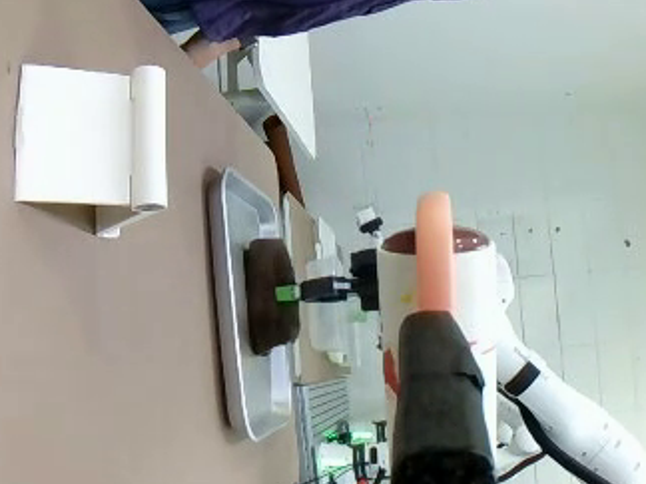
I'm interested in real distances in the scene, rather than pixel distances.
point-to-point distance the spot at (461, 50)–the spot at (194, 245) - 9.6 ft
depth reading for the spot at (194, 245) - 2.8 ft
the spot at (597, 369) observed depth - 12.0 ft
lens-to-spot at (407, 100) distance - 13.3 ft
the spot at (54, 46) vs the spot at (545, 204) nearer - the spot at (54, 46)
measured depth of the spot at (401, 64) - 12.1 ft
